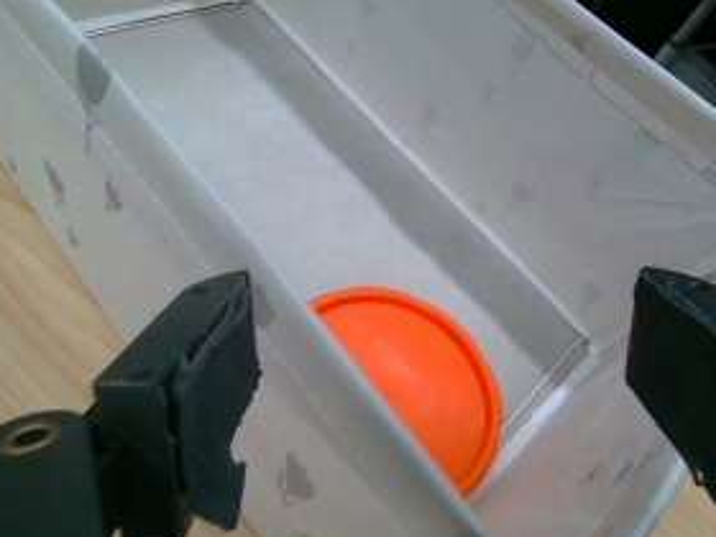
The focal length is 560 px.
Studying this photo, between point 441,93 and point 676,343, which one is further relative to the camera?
point 441,93

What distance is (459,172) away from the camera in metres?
0.455

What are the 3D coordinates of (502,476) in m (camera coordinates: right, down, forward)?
(0.091, 0.131, 0.345)

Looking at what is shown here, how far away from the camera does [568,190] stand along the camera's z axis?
38.6cm

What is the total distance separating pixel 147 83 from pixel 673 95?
37.9 cm

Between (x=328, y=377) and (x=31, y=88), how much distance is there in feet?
0.581

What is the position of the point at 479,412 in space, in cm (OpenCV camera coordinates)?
(7.9, 9.4, 35.8)

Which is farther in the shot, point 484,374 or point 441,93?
point 441,93

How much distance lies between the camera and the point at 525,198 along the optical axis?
417 mm

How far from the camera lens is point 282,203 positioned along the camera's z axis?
421 mm

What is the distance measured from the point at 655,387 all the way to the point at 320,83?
0.463 metres

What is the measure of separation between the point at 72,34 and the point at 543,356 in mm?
348

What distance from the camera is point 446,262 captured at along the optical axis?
1.413 feet

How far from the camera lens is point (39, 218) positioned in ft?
1.196

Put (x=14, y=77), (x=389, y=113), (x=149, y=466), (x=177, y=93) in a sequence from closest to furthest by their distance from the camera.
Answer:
(x=149, y=466), (x=14, y=77), (x=177, y=93), (x=389, y=113)

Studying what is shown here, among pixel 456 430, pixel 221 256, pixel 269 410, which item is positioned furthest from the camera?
pixel 456 430

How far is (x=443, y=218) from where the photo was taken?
1.488ft

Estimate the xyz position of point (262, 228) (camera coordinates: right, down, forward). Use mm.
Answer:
(-68, -29, 404)

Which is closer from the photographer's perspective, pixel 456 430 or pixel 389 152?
pixel 456 430

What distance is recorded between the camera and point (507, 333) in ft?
1.342

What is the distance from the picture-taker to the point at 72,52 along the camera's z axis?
0.190 meters

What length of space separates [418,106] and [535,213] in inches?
5.22

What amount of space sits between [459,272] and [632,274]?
12.5cm
